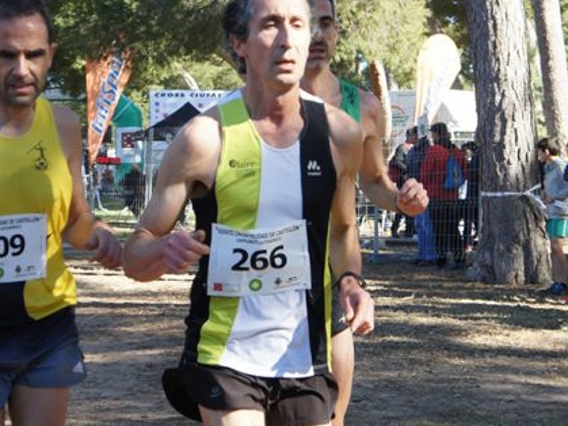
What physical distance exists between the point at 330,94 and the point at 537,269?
32.8 feet

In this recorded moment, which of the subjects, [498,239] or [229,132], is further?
[498,239]

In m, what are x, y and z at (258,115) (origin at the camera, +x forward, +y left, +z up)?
(3.67, 0.08, 0.30)

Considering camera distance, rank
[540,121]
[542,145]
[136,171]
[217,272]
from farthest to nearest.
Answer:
[540,121]
[136,171]
[542,145]
[217,272]

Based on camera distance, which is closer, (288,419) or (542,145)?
(288,419)

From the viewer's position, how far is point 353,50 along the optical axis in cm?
2718

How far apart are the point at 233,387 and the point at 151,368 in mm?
5599

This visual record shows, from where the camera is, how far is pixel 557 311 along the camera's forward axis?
12277 mm

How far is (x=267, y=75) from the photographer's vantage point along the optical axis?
3.60 metres

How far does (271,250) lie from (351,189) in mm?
483

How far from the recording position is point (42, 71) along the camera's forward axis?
13.0 ft

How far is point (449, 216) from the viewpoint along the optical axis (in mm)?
17062

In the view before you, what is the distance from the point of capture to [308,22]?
3667 millimetres

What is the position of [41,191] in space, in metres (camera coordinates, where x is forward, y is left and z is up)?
(3.94, 0.82, 0.07)

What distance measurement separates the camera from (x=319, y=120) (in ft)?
12.3

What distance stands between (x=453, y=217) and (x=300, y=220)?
13.6 metres

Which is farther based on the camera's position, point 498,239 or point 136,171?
point 136,171

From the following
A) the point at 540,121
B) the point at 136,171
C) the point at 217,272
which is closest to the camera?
the point at 217,272

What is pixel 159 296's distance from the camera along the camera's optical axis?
1369 cm

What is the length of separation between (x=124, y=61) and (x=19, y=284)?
2495cm

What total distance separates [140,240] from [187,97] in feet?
65.9

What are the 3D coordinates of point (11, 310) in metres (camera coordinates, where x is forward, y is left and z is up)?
(3.86, 0.90, -0.32)

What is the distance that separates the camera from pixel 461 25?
41.9 m
